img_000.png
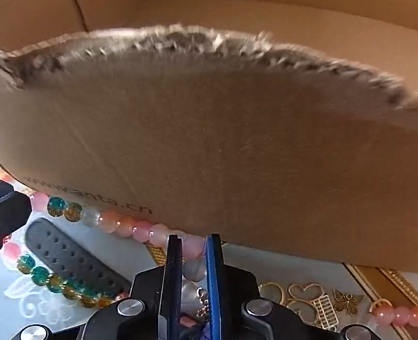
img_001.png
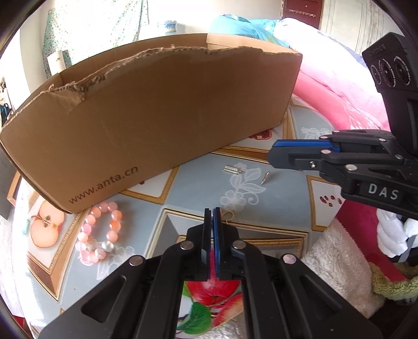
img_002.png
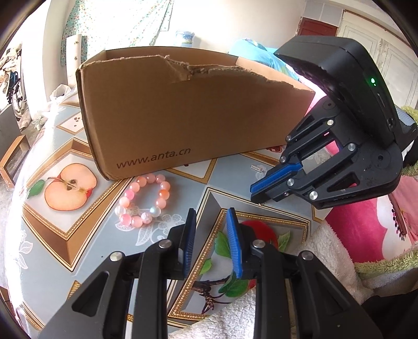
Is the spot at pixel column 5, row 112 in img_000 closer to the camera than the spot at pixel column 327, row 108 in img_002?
Yes.
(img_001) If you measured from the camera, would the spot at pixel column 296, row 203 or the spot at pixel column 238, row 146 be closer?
spot at pixel column 296, row 203
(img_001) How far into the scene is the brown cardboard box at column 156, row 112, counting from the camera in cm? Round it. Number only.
10
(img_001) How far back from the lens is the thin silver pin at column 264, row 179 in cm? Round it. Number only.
16
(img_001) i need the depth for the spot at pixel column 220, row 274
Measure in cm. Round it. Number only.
7
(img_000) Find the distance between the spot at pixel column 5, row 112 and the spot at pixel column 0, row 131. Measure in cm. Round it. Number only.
2
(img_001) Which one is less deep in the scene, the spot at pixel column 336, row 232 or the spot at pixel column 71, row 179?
spot at pixel column 71, row 179
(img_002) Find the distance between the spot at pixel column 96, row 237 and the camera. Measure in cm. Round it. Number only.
10
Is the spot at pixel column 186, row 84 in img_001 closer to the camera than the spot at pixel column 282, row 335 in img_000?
No.
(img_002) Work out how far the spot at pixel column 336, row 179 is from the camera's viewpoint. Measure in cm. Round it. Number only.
8
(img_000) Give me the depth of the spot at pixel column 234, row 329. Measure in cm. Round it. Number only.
7
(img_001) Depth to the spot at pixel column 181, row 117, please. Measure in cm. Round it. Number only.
12
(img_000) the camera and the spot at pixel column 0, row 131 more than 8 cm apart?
Yes.
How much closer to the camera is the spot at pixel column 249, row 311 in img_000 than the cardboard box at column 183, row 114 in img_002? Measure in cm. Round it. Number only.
5
